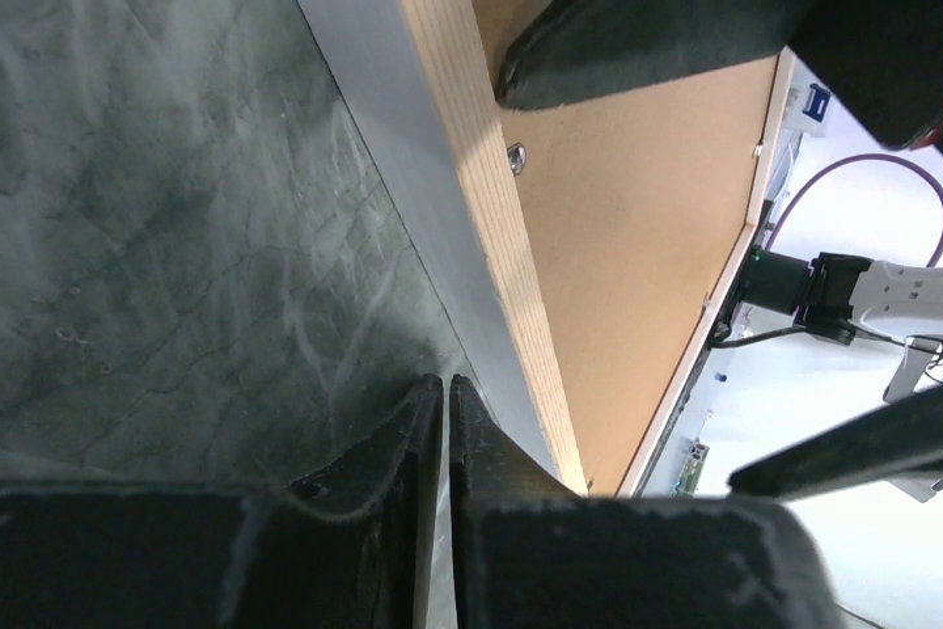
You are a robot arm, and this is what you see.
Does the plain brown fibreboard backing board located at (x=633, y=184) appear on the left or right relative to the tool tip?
Right, no doubt.
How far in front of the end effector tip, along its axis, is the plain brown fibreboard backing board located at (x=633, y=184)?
Still 10.3 cm.
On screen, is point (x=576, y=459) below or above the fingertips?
In the photo, point (x=576, y=459) is below the fingertips.
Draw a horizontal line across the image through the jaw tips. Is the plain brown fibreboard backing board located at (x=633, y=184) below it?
No.
